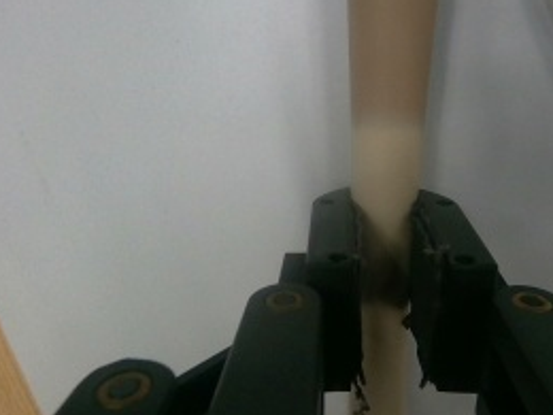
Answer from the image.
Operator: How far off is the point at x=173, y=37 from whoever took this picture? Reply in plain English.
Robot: Relative to the camera, the point at x=173, y=37 sits at a depth of 109 mm.
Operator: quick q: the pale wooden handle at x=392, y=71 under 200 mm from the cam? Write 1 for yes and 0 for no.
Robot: 1
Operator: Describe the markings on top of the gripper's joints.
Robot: They have brownish, brass-coloured rings on them.
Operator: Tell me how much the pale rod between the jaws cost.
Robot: Can't tell from the photo.
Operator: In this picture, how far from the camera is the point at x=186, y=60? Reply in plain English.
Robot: The z-distance from the camera to the point at x=186, y=60 is 110 mm.
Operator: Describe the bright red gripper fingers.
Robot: The gripper fingers are not red; they are black or very dark.
